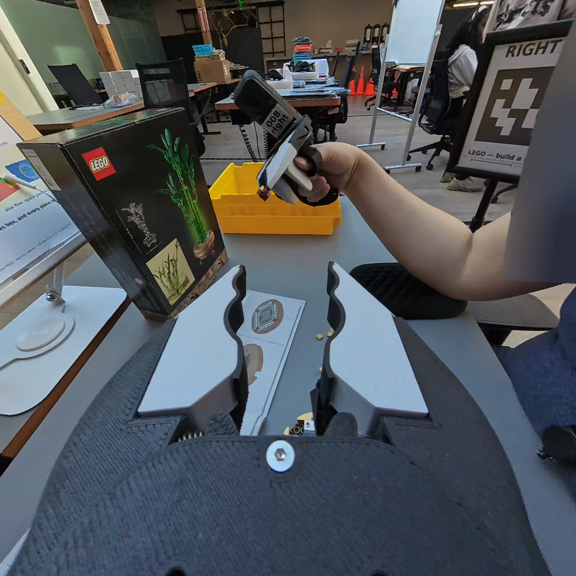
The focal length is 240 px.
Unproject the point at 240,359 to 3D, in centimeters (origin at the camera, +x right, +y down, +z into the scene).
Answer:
(-1.5, 2.3, 7.7)

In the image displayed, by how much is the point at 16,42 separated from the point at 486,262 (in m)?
6.03

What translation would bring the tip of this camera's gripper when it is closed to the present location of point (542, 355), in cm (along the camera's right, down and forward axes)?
(30.4, 9.5, 13.5)

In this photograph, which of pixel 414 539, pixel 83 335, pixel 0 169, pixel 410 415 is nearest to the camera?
pixel 414 539

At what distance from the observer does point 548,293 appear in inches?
51.38

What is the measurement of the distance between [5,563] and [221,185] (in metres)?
0.63

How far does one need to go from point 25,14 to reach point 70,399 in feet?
20.89

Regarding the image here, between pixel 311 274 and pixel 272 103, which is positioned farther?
pixel 311 274

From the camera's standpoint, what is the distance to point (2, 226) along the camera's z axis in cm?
27.8

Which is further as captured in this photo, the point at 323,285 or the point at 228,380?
the point at 323,285

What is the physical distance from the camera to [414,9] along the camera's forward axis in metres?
2.18

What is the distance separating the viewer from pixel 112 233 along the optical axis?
0.909 feet

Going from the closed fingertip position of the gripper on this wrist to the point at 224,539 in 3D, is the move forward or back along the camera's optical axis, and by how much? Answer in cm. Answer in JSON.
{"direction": "back", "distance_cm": 11.3}

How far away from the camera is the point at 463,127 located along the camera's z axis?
690 millimetres

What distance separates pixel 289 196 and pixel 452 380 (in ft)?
0.96

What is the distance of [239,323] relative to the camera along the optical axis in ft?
0.36

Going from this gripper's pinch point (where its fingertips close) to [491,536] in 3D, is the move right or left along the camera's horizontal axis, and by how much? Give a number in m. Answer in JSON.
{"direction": "right", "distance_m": 0.036}

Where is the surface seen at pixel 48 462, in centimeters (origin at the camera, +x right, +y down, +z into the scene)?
(-26.2, 19.1, 26.5)

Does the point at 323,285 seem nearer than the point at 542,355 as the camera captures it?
No

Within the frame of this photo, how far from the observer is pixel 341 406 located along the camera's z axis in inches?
2.81

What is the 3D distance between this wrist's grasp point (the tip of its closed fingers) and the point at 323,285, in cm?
30.4

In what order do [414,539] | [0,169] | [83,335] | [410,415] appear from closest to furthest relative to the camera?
[414,539] → [410,415] → [0,169] → [83,335]

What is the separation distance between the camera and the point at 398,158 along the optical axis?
305.9cm

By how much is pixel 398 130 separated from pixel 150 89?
376.4 centimetres

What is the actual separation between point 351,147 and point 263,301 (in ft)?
0.90

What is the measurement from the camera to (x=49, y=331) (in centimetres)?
38.2

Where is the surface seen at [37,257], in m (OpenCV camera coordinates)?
(-0.309, -0.038, 0.297)
